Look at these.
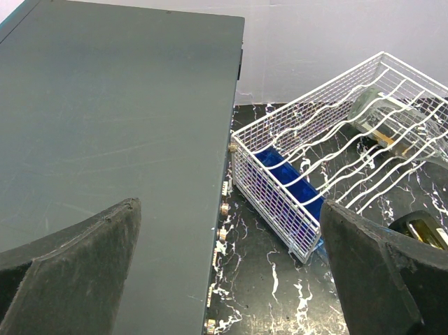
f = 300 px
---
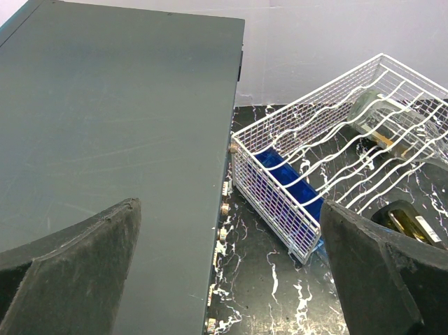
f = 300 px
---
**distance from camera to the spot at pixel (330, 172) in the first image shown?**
roughly 23.7 inches

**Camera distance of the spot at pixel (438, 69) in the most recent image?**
roughly 25.8 inches

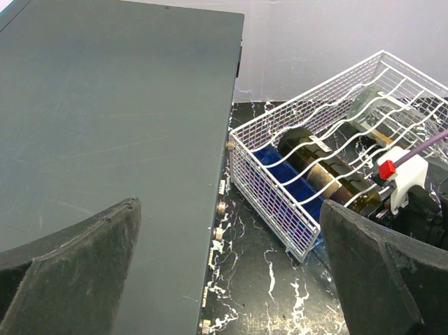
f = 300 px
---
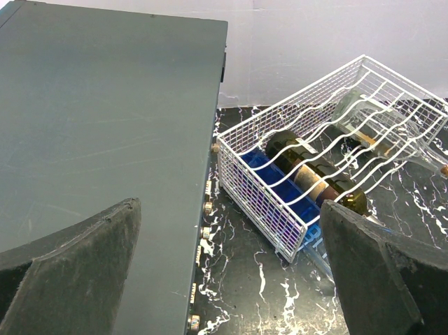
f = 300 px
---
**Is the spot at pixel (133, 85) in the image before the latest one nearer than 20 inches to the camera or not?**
yes

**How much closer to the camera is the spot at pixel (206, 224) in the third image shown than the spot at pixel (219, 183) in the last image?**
14.7 inches

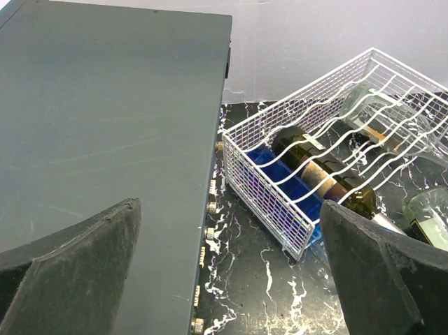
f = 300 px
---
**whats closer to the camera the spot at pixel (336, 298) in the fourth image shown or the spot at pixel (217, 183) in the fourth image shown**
the spot at pixel (336, 298) in the fourth image shown

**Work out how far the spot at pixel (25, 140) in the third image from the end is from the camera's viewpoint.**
roughly 10.1 inches

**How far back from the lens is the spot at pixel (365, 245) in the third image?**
roughly 3.9 inches

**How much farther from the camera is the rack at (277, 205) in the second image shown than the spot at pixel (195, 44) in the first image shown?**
4.1 inches

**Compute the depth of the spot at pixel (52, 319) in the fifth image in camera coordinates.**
roughly 3.1 inches

